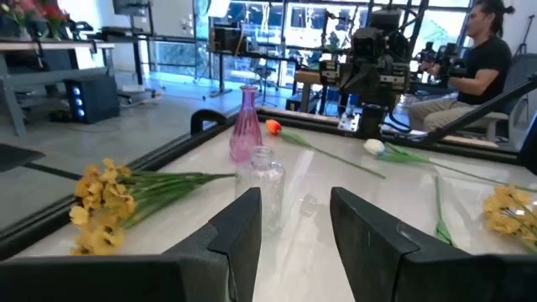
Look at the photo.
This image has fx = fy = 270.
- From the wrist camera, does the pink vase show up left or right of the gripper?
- Left
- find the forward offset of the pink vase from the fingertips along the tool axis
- Roughly 16.4 inches
